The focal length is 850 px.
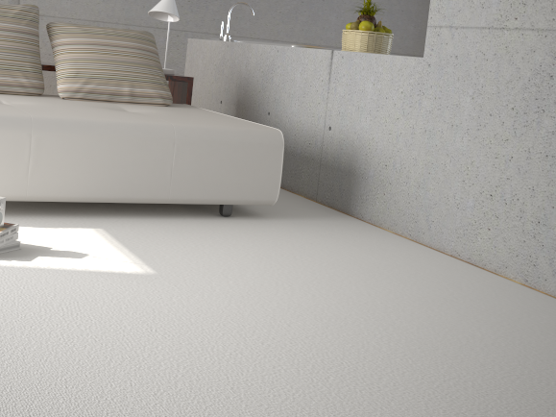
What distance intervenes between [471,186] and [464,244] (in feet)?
0.98

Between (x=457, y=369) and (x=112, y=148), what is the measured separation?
2.22m

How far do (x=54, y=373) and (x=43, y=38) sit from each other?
6.13 m

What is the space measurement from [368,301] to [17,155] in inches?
73.5

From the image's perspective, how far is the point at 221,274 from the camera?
3650 millimetres

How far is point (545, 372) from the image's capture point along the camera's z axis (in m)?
2.95

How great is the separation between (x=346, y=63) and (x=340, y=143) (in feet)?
1.68

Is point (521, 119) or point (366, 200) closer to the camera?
point (521, 119)

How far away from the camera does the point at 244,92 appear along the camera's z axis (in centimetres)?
667

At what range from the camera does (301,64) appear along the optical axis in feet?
19.4

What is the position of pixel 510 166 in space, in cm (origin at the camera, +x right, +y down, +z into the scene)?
(111, -21, 419)

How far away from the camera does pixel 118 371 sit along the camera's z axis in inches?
97.7

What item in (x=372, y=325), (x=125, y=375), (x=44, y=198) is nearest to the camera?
(x=125, y=375)

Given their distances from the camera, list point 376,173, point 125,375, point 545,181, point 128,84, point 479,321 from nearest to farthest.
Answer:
point 125,375, point 479,321, point 545,181, point 376,173, point 128,84

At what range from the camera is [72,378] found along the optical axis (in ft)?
7.85

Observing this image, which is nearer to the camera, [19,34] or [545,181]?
[545,181]

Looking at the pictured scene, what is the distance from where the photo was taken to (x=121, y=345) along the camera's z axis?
2.69m

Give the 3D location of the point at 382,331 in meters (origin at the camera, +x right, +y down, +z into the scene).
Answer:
(0.37, 0.44, 3.16)

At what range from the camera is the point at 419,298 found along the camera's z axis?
3.66 meters

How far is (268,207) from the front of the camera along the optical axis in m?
5.33

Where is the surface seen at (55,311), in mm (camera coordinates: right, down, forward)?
(-763, 353, 2912)

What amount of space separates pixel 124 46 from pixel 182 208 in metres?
1.39

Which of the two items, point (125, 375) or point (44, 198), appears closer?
point (125, 375)
